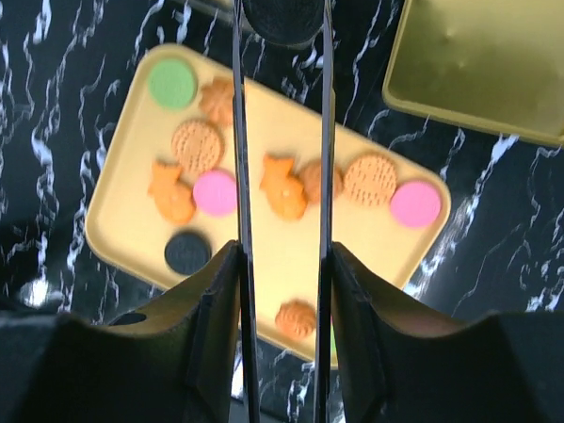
Operator: If a text caption were centered exactly between the orange swirl cookie seen at (297, 318) and the green cookie seen at (173, 84), on which side of the caption would the orange swirl cookie seen at (297, 318) be: right or left?
Robot: Right
Operator: Swiping the black cookie seen at (187, 252) away from the gripper: right or left, from the camera's view?
Robot: Left
Operator: In pixel coordinates where y counts downward from the top row, which of the black cookie seen at (187, 252) or the orange swirl cookie seen at (297, 318) has the smaller y value?
Robot: The black cookie
Operator: Would packing the black cookie seen at (187, 252) away shrink the tally of items left of the gripper in the camera's view?
Robot: Yes
Operator: In the camera's view, should the gripper head left or right to get from the orange swirl cookie seen at (297, 318) to the green cookie seen at (173, 84)?
Robot: Left
